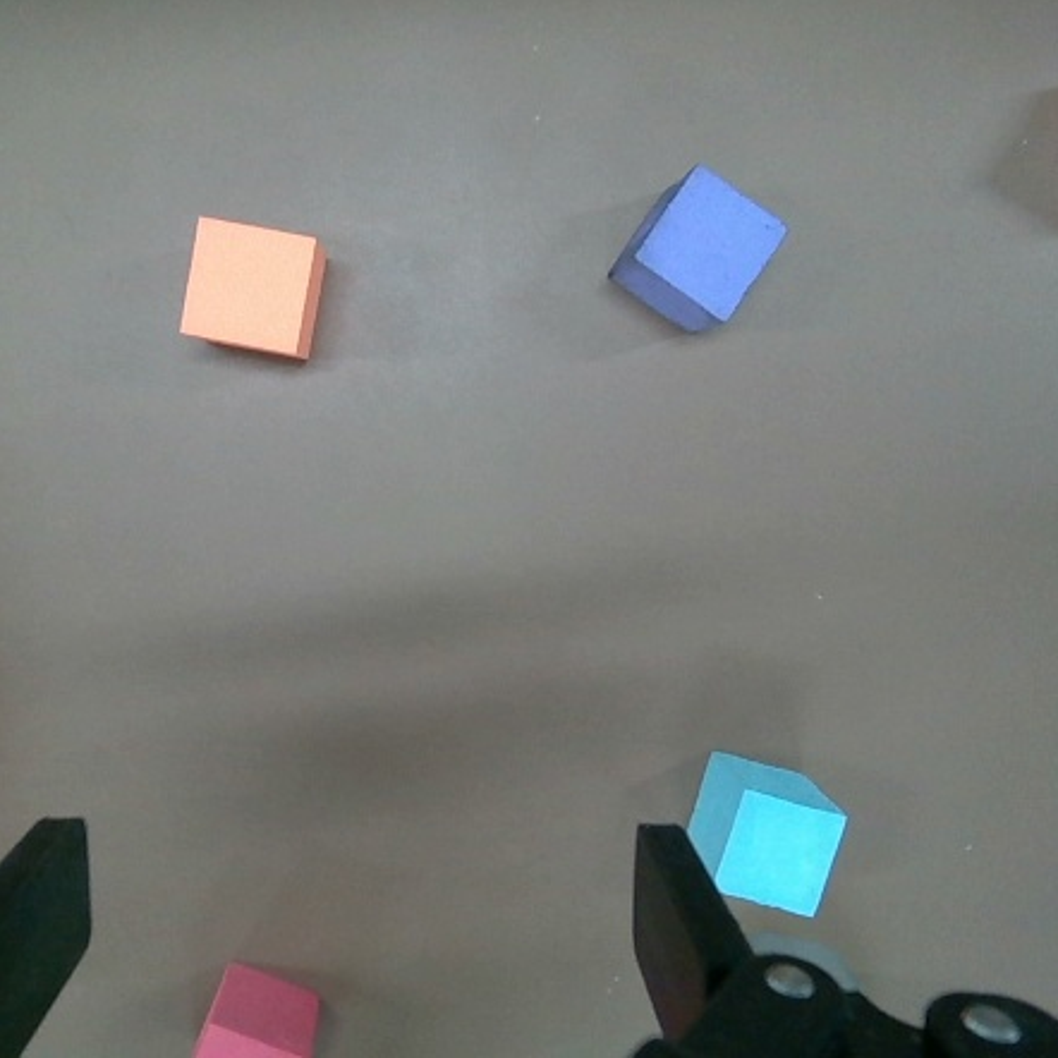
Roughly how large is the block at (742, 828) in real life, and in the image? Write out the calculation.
Real size ≈ 7.9 cm
Edge pixels: (692, 815), (835, 853)
Size in the image = √((835 - 692)² + (853 - 815)²) = 148 px
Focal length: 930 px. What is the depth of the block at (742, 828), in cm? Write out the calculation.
Depth = focal length · real size / size in the image = 930 · 7.9 / 148 = 49.6 cm
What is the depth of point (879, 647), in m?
0.554
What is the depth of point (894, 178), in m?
0.529
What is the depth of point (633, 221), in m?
0.527
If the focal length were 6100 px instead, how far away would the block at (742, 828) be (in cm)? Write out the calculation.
Depth = focal length · real size / size in the image = 6100 · 7.9 / 148 = 325.6 cm
